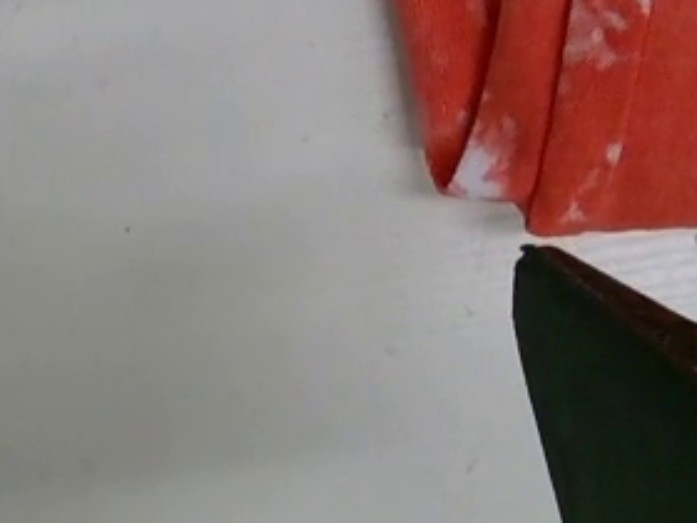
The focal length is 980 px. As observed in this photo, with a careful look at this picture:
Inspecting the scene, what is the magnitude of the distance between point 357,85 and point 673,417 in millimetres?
171

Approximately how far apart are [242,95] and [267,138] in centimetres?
1.3

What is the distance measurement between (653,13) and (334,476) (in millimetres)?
163

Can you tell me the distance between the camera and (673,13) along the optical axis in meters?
0.217

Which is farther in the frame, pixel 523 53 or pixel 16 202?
pixel 16 202

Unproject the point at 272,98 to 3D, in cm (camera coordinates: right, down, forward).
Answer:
(-2.0, -4.3, 25.6)

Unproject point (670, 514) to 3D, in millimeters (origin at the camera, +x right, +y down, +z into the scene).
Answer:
(31, 24, 101)

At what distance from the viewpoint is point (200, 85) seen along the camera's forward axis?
254mm

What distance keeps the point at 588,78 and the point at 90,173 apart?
132 mm

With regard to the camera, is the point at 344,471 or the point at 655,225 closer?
the point at 655,225

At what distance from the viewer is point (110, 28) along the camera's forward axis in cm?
24.7

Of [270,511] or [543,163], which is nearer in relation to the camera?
[543,163]

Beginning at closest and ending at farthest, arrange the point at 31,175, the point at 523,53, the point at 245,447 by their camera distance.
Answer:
the point at 523,53 → the point at 31,175 → the point at 245,447

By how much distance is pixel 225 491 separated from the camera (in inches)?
11.94

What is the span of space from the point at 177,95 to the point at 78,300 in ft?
0.222

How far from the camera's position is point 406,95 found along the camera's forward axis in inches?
10.13

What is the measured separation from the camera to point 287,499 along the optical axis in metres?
0.305

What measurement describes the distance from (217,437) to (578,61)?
15.2 centimetres

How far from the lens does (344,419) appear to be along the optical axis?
0.295 meters

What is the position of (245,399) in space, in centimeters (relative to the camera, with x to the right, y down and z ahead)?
(-3.1, 4.0, 29.1)

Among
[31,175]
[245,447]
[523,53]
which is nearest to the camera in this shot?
[523,53]

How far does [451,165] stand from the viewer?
24.9cm

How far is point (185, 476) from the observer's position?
0.986 ft
